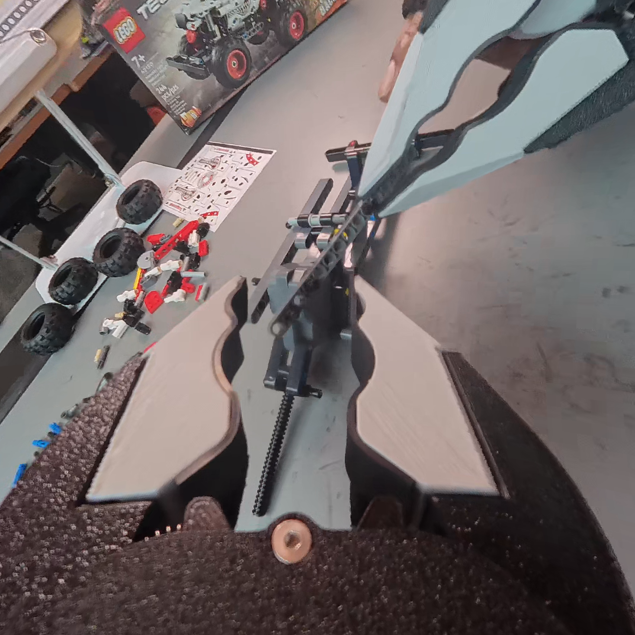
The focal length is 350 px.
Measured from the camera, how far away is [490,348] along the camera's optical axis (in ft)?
0.585

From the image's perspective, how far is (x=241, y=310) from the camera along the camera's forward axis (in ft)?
0.379

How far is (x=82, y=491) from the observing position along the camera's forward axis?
6.0 cm

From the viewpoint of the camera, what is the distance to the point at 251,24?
1.353 ft

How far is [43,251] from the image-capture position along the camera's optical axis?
2.086m

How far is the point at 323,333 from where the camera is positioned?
19.2 cm

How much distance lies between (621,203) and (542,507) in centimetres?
19.2

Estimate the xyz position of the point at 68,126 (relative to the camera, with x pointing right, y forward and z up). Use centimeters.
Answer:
(-27.9, 38.3, 21.3)

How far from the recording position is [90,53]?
1.381 meters

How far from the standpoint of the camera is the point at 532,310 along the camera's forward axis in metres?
0.178

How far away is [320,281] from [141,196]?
1.011ft

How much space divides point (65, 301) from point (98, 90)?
1.661 m

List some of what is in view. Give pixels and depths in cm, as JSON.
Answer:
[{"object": "grey chassis", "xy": [296, 307], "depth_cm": 16.2}, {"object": "sticker sheet", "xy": [220, 181], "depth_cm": 37.7}, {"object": "ribbed black rod", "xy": [274, 442], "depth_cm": 19.4}, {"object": "glossy box", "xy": [225, 15], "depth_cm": 39.6}]

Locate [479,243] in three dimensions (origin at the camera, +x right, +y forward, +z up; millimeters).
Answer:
(95, 208, 43)

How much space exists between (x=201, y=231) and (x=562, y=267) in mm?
289
